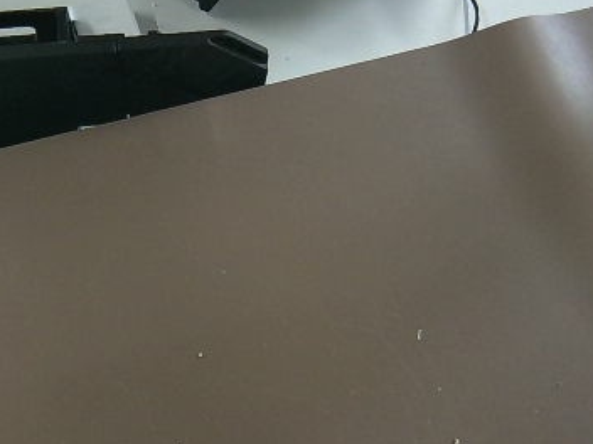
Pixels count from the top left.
- the spot at pixel (529, 39) observed depth: 61.1 centimetres.
- range to the spot at pixel (243, 157): 55.6 centimetres.
- distance camera to the spot at pixel (103, 180): 53.7 centimetres.
- the spot at pixel (578, 200) camera range: 58.1 centimetres.
- the spot at pixel (524, 394) depth value: 53.4 centimetres.
- the spot at pixel (585, 276) camera range: 56.4 centimetres.
- the spot at pixel (398, 243) depth (from camera): 55.3 centimetres.
